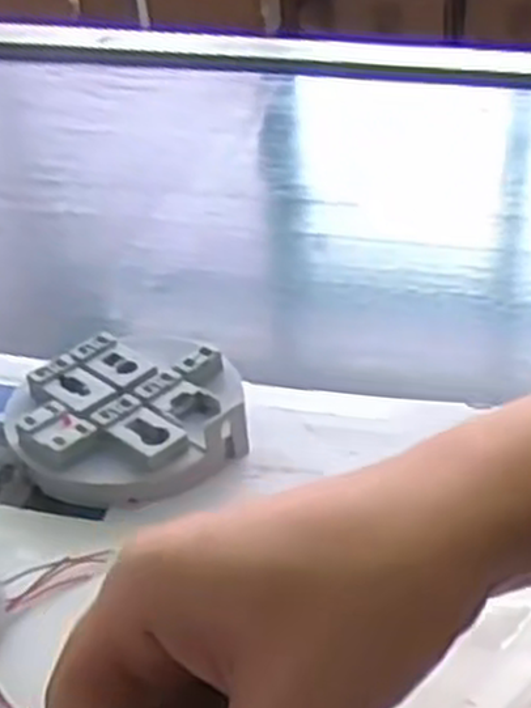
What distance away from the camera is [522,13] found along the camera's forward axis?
8.498 ft

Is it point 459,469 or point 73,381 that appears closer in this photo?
point 459,469

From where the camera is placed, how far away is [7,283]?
63.5 centimetres

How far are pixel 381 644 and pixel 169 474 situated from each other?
0.660ft

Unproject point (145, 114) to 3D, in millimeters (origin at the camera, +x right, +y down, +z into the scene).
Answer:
(-83, -164, 780)

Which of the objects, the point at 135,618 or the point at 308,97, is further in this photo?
the point at 308,97

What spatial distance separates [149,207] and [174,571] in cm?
45.2

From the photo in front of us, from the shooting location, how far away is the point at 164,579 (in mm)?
243

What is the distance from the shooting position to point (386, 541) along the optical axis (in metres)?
0.238

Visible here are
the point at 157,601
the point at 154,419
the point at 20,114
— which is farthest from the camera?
the point at 20,114

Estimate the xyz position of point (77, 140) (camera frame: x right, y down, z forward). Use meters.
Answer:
(-0.127, -0.141, 0.755)

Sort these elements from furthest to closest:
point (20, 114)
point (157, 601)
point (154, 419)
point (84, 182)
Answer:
point (20, 114), point (84, 182), point (154, 419), point (157, 601)

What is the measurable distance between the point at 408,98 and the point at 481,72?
0.058 meters

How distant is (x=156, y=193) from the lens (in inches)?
26.94

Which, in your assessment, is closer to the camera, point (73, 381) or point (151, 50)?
point (73, 381)

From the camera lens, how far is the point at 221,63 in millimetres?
846

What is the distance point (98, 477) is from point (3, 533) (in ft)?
0.144

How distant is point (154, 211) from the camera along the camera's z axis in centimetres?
66.7

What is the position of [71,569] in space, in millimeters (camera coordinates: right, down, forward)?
(-76, 84, 396)

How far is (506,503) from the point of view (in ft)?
0.803

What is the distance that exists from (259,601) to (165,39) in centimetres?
70.7

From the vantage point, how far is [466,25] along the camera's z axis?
8.519 ft

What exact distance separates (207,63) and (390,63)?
14.1cm
